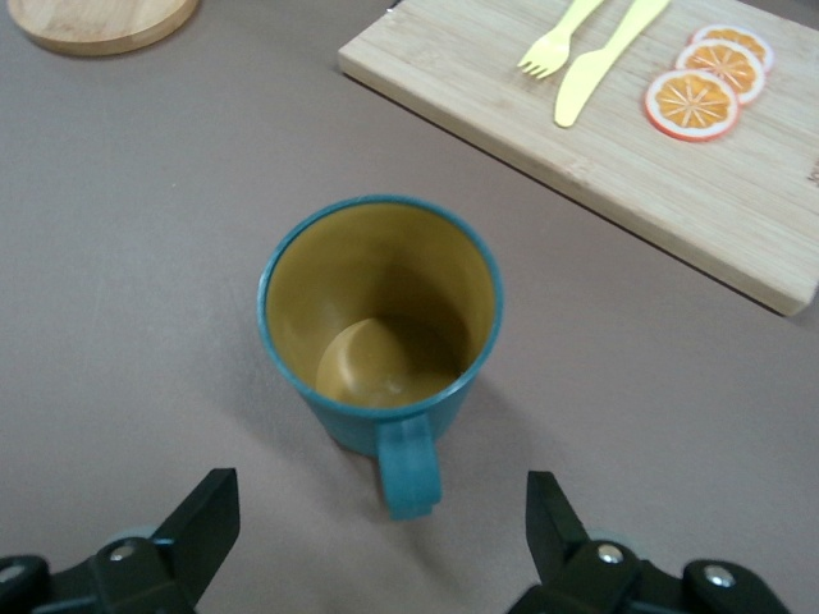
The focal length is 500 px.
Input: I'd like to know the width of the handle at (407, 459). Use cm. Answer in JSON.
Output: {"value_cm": 1.8}
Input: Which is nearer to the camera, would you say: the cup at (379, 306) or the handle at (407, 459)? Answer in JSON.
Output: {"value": "handle"}
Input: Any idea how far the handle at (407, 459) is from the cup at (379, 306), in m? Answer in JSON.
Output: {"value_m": 0.114}
